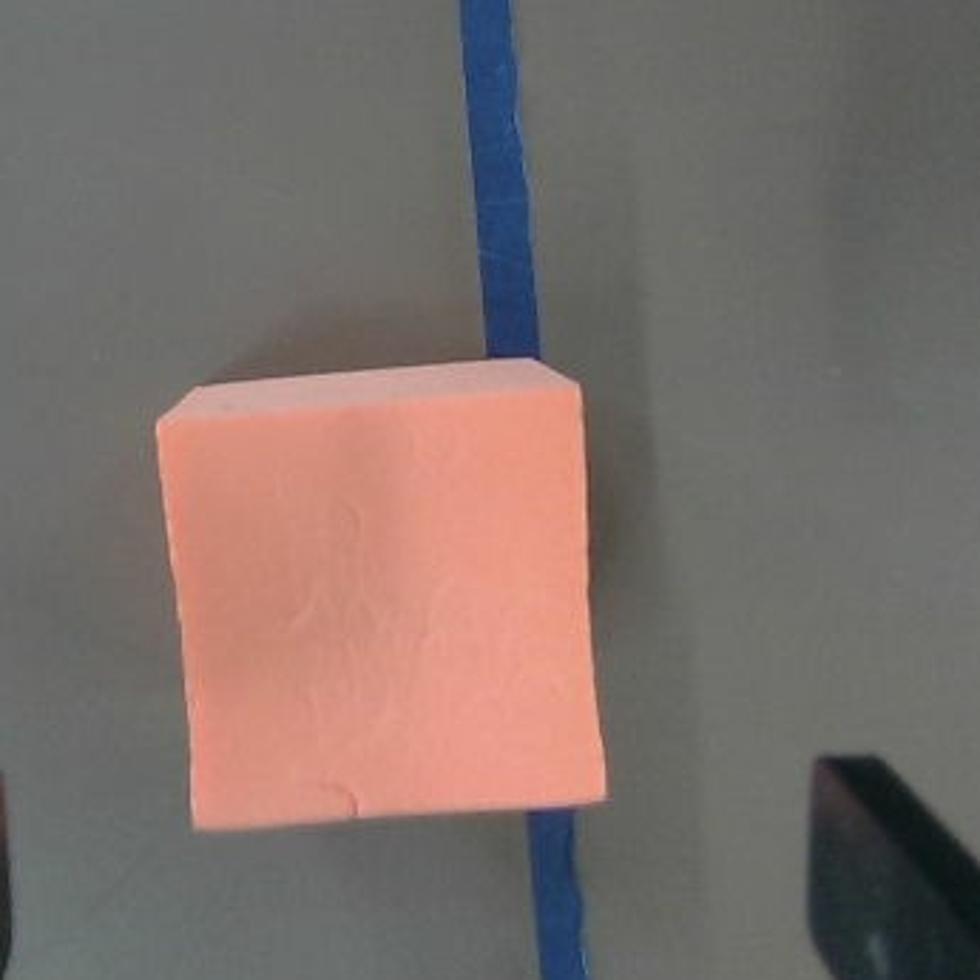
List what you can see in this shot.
An orange-pink block, a blue strip, a grey surface and dark gripper fingers at the edges.
Need to align with the orange block located at (379, 595): what's my horizontal and vertical correction? I need it in centimetres.
Translate 0.1 centimeters to the left and 1.7 centimeters up.
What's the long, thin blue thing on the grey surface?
It looks like a strip of blue tape.
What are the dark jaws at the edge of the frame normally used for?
gripping and holding objects
